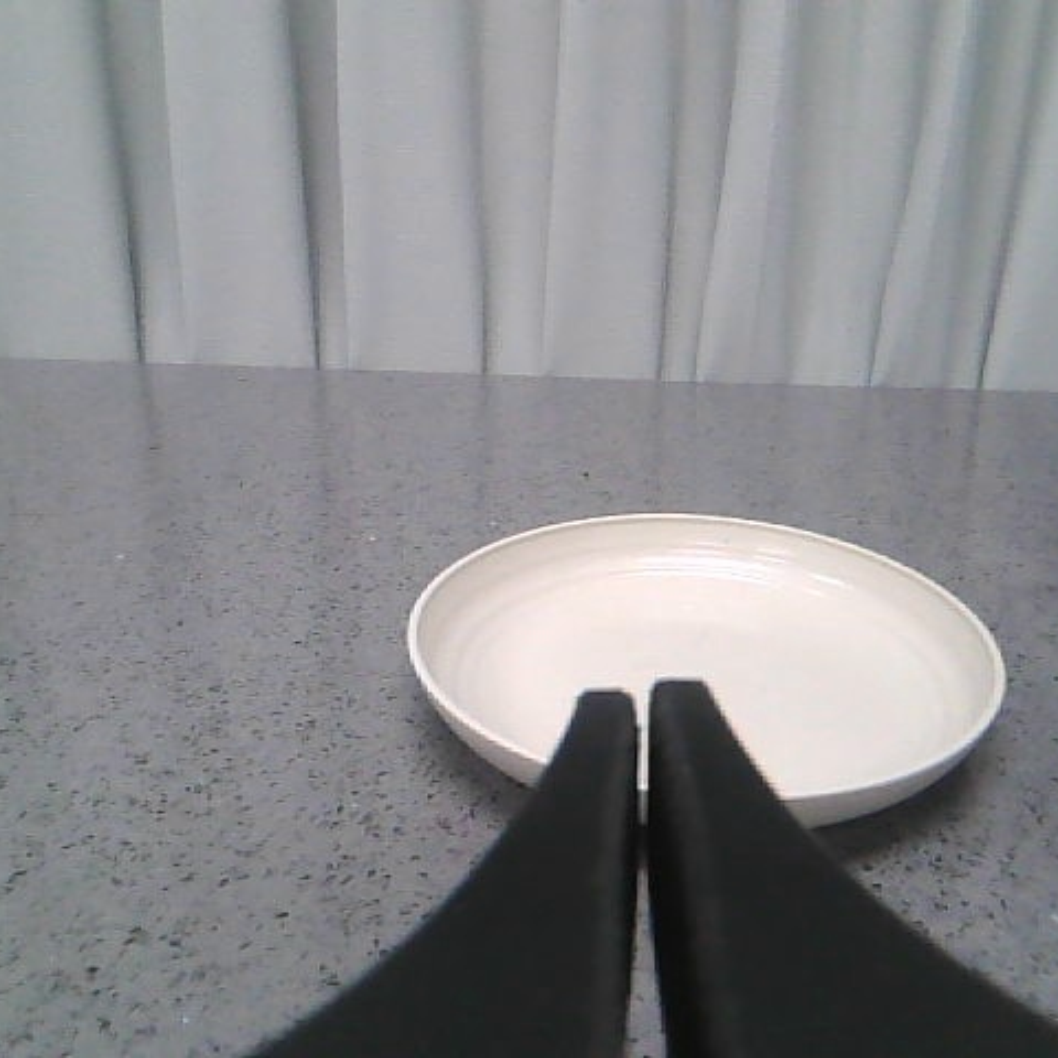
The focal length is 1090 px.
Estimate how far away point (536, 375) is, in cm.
80.0
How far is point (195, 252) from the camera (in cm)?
75.3
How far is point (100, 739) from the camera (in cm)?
34.5
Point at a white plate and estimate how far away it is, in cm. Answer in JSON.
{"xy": [708, 651], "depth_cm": 39.7}
